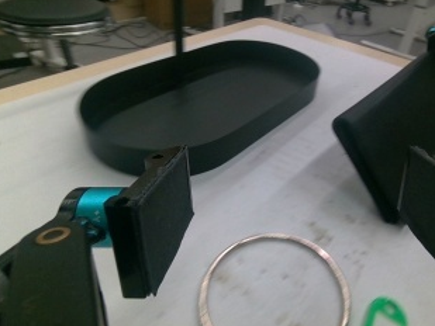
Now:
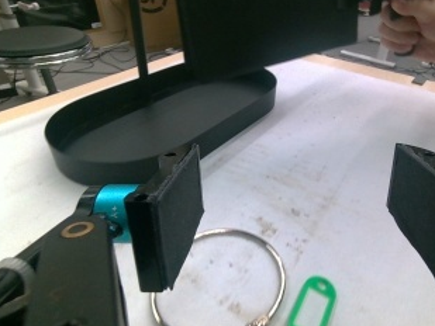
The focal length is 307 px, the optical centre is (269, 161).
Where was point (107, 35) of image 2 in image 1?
[125, 9]
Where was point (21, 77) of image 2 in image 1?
[37, 47]
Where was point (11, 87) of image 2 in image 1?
[26, 57]
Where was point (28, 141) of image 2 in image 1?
[56, 118]
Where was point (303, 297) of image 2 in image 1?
[371, 322]
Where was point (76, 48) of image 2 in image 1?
[96, 20]
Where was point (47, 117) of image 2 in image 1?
[76, 93]
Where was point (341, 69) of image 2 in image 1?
[381, 61]
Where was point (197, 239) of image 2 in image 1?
[244, 244]
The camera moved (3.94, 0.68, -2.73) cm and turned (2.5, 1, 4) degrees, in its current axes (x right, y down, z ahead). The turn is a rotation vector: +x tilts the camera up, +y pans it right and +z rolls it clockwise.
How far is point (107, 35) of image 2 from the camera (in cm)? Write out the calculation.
Same point in image 1: (125, 9)
Lens distortion: small
Corrected for the turn = (125, 9) rotated by (-2.5, -1, -4) degrees = (112, 34)
Parallax in x = 112 - 107 = 5 px, too small to triangulate
Depth by eye ~ 247.5 cm
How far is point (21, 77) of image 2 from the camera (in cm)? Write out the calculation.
Same point in image 1: (37, 47)
Lens distortion: small
Corrected for the turn = (37, 47) rotated by (-2.5, -1, -4) degrees = (25, 77)
Parallax in x = 25 - 21 = 4 px, too small to triangulate
Depth by eye ~ 173.0 cm
